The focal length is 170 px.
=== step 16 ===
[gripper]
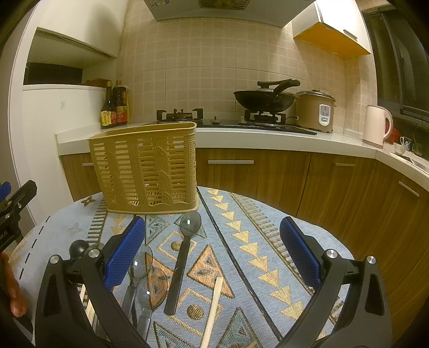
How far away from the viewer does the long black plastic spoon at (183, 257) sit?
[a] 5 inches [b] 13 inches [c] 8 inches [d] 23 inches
[c]
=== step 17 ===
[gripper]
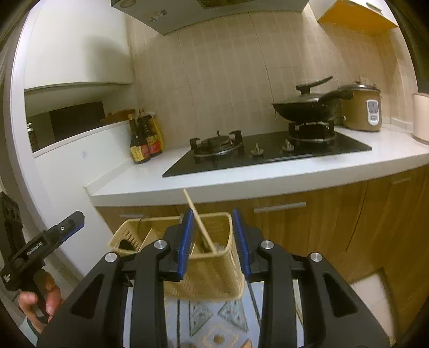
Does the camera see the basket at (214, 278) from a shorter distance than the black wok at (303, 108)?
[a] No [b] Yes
[b]
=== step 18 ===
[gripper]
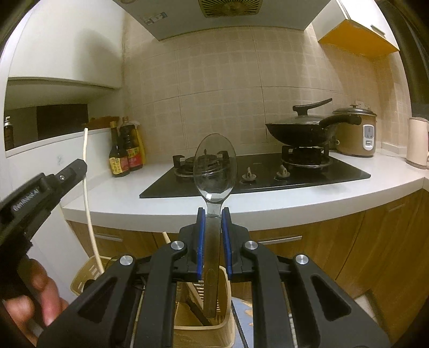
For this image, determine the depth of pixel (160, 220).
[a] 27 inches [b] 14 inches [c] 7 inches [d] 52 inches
[b]
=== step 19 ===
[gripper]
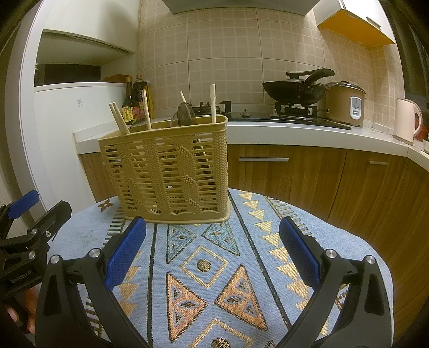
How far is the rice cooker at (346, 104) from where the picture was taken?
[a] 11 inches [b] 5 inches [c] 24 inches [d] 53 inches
[c]
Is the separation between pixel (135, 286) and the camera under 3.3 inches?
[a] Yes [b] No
[b]
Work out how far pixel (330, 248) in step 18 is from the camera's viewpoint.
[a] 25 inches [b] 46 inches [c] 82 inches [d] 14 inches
[d]
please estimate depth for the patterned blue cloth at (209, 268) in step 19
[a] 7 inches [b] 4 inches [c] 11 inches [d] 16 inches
[a]
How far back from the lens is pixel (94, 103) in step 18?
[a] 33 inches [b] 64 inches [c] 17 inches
[a]
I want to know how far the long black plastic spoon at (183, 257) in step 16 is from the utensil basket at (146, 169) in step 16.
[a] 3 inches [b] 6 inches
[b]
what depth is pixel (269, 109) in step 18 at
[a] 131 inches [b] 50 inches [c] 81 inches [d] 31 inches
[d]
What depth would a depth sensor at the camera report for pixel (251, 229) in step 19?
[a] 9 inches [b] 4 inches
[a]
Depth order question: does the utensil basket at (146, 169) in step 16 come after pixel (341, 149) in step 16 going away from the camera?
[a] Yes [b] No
[b]
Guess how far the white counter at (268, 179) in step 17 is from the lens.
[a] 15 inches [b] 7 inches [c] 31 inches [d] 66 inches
[a]
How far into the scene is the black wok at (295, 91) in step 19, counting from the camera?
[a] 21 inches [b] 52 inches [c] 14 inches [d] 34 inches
[a]
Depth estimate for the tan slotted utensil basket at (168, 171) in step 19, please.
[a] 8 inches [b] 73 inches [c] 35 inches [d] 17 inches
[a]
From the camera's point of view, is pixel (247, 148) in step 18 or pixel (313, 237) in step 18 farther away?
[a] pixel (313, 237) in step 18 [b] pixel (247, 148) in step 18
[b]
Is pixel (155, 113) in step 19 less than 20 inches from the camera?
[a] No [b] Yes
[a]
